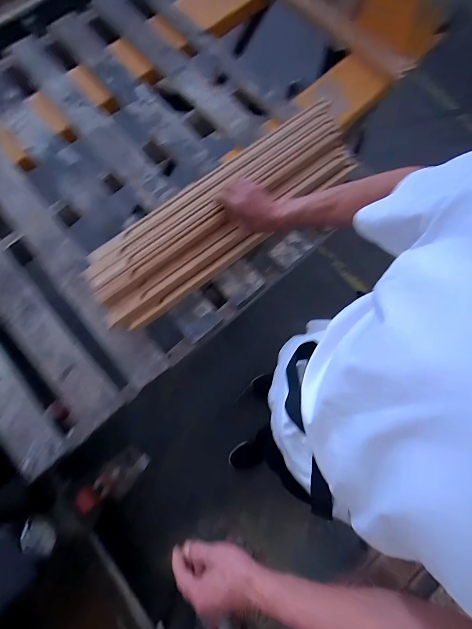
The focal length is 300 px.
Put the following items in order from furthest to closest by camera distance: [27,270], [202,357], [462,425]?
[202,357] → [27,270] → [462,425]

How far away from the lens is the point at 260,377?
144.7 centimetres

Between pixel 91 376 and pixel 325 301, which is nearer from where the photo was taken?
pixel 91 376

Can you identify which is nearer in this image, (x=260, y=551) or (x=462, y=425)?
(x=462, y=425)

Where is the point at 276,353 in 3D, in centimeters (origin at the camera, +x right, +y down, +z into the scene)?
(24.9, 23.9, 184.0)

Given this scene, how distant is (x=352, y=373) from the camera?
11.32 inches

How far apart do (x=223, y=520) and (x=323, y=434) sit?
4.784 feet

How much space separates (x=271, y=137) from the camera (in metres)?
0.666

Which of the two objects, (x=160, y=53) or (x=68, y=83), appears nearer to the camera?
(x=68, y=83)

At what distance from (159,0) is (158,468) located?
1879mm

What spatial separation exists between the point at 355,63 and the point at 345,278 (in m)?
0.911

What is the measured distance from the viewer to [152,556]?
118.9cm

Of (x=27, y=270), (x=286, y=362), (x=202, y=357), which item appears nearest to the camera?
(x=286, y=362)

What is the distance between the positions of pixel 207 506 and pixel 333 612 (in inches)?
52.93

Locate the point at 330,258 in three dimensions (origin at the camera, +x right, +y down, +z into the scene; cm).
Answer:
(51.2, -30.0, 160.1)

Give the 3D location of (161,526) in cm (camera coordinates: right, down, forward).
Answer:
(-32.9, 93.9, 131.5)

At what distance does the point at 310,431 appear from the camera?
38.0 centimetres

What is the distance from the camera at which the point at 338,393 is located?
31.1 centimetres

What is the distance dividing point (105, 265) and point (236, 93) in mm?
688

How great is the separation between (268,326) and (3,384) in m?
1.334

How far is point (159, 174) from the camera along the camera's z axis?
778 mm

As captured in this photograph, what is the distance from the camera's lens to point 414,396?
21.7 cm

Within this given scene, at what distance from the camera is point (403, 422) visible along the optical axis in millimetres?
228
